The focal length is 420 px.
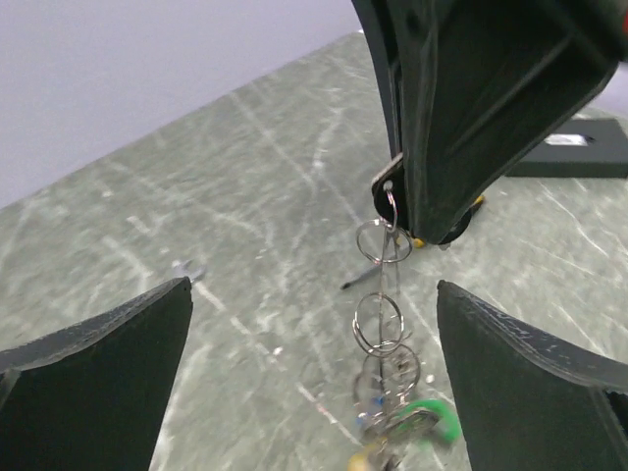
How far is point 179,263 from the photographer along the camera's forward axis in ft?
1.620

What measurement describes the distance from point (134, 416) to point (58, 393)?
0.034 m

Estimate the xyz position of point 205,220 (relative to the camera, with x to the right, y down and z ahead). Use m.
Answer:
(-0.136, -0.019, 0.538)

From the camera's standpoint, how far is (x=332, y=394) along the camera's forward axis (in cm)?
36.9

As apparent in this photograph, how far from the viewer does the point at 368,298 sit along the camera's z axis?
433 millimetres

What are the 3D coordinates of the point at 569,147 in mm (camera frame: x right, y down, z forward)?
(327, -112, 526)

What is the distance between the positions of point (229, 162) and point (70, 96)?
23.3 cm

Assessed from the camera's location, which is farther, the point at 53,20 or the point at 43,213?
the point at 43,213

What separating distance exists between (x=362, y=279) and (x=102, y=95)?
469 millimetres

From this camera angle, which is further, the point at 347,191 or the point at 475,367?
the point at 347,191

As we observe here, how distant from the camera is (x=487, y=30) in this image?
0.118m

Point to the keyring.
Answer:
(392, 257)

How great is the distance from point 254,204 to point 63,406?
0.477m

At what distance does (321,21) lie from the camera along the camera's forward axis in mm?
827

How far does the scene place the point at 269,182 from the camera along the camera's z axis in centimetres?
57.8

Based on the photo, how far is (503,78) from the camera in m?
0.125

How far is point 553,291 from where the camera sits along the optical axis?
1.359ft

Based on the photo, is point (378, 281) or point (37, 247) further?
point (37, 247)
